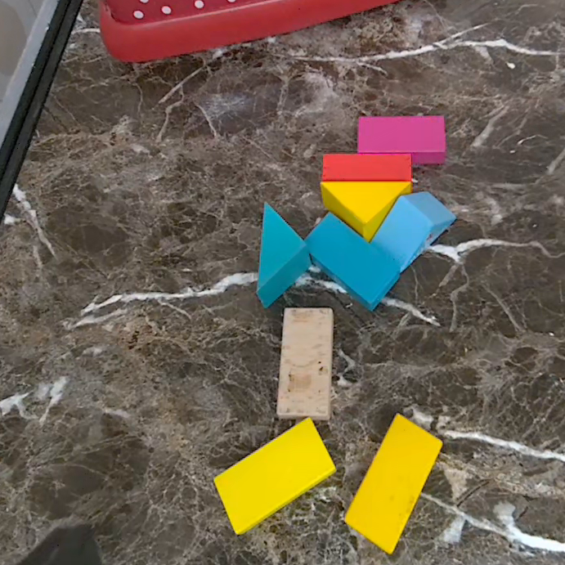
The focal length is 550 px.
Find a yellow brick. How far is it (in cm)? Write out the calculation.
Location: (275, 474)
Edges: (224, 508), (324, 444)
Size in pixels = √((324 - 224)² + (508 - 444)²) = 119 px
Actual size ≈ 6.1 cm
Distance from the camera = focal length × actual size / size in pixels = 550 × 6.1 / 119 = 28.2 cm
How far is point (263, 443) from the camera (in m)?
0.316
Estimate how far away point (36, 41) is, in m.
0.524
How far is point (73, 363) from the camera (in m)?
0.343
